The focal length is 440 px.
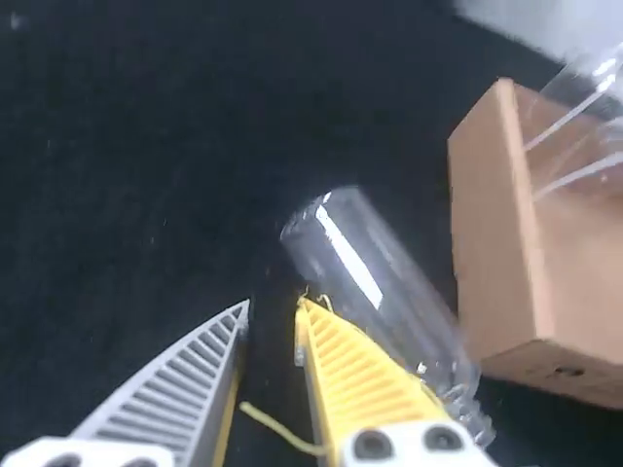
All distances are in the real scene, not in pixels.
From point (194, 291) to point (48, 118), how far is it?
4.17 inches

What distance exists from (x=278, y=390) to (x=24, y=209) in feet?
0.416

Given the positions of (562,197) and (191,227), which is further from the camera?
(562,197)

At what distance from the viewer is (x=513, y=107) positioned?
23.3cm

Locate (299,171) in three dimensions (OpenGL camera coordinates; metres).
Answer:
(-0.001, 0.030, -0.233)

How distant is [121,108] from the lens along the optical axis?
8.56 inches

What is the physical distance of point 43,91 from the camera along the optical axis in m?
0.209

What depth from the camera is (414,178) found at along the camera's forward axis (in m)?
0.256

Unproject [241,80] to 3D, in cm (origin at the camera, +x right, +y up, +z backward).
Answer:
(-3.4, 8.4, -25.1)

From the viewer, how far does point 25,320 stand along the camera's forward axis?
163mm

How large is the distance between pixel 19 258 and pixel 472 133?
0.770 feet

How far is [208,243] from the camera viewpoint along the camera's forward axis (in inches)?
7.80

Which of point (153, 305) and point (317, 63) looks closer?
point (153, 305)

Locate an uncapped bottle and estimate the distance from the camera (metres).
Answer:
[380,282], 0.173 metres

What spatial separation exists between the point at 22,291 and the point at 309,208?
0.373ft

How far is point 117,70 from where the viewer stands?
0.747ft

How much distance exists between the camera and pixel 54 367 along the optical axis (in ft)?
0.521

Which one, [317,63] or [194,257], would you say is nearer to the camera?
[194,257]
